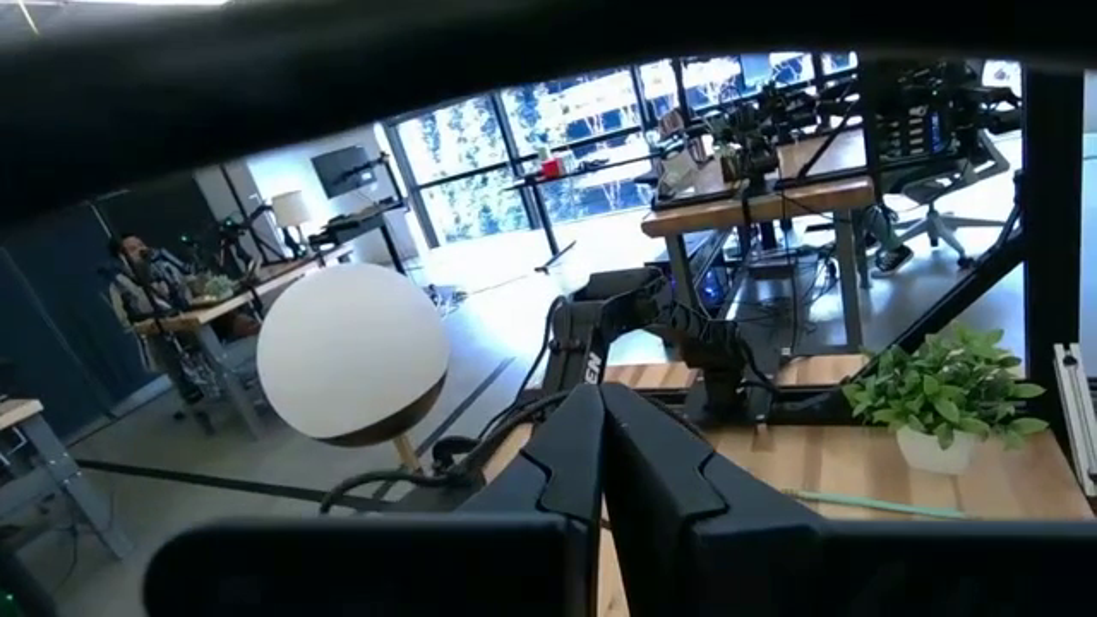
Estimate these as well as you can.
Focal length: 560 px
Question: Should I tell a person facing the camera to turn to their right from the lamp to find the plant?
Answer: no

Question: Which side edge of the image does the lamp manage to be nearer to than the plant, right or left?
Answer: left

